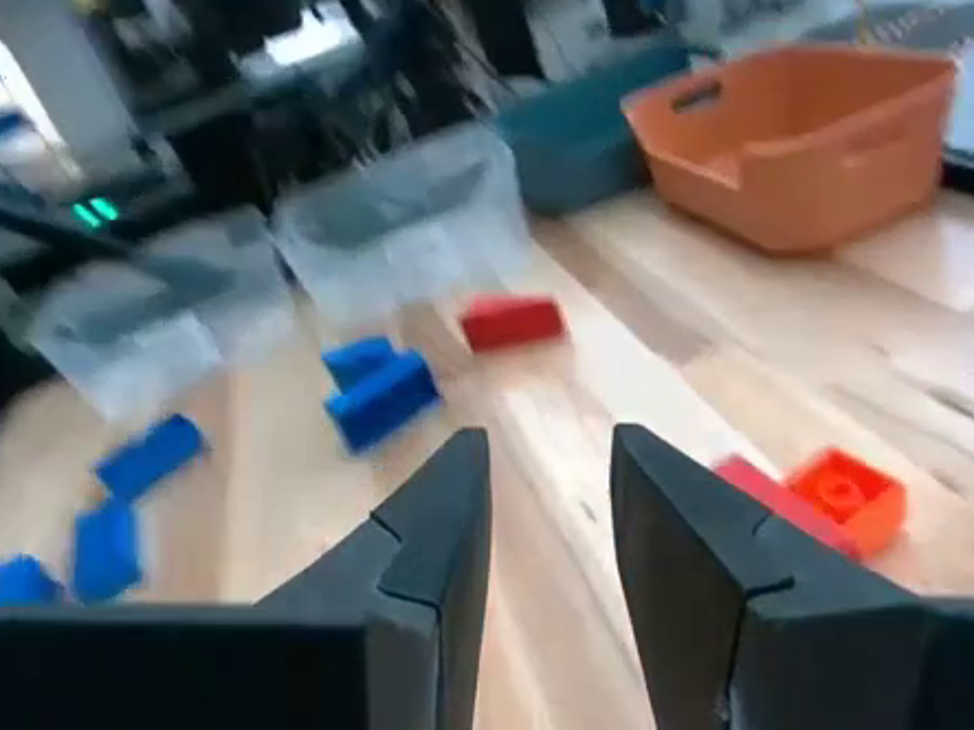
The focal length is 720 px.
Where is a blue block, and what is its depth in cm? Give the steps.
Position in the image: (370, 410)
Edges: (339, 429), (429, 373)
Span in pixels = √((429 - 339)² + (429 - 373)²) = 106 px
Real span ≈ 6.2 cm
Depth = focal length × real span / span in pixels = 720 × 6.2 / 106 = 42.1 cm
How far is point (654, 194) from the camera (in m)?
0.599
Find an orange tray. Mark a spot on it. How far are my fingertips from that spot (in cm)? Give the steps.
Where the fingertips would meet: pixel (546, 463), depth ≈ 10.9 cm
Orange tray: pixel (766, 166), depth ≈ 40.6 cm
Forward = object depth - fingertip depth = 40.6 - 10.9 = 29.7 cm
Right of the fingertips ≈ 15.3 cm
Down from the fingertips ≈ -11.8 cm
Total distance = √(forward² + right² + down²) = √(29.7² + 15.3² + (-11.8)²) = 35.4 cm
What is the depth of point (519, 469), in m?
0.364
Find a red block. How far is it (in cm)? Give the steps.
Position in the image: (508, 322)
Edges: (463, 328), (556, 309)
Span in pixels = √((556 - 463)² + (328 - 309)²) = 95 px
Real span ≈ 6.1 cm
Depth = focal length × real span / span in pixels = 720 × 6.1 / 95 = 46.2 cm
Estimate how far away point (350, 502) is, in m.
0.386
